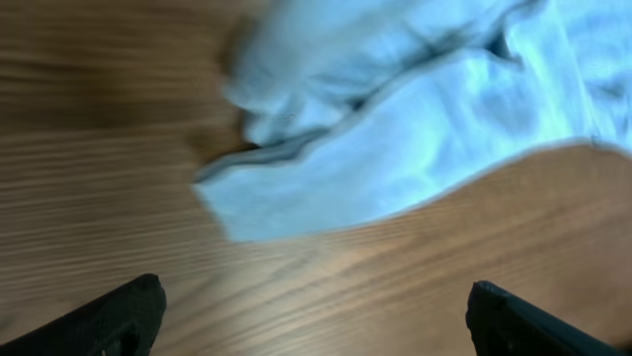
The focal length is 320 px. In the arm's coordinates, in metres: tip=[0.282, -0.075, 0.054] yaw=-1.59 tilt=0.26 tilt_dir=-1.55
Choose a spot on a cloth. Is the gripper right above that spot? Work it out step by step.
Cloth: at (400, 93)
Going straight down, the gripper lands at: (280, 192)
Gap right in the picture ≈ 0.054 m
Gap up in the picture ≈ 0.044 m
Picture right, in the arm's axes = (cos(yaw), sin(yaw)) = (cos(-1.59), sin(-1.59)) = (-0.019, -1.000)
Picture up, in the arm's axes = (-sin(yaw), cos(yaw)) = (1.000, -0.019)
Move = gap right × picture right + gap up × picture up = 0.054 × (-0.019, -1.000) + 0.044 × (1.000, -0.019) = (0.043, -0.055) m
New position = tip + move = (0.282, -0.075) + (0.043, -0.055) = (0.325, -0.130) m
Distance to move = √(0.043² + (-0.055)²) = 0.070 m
Lined up (within 0.02 m)? 0.070 ≥ 0.02, so no
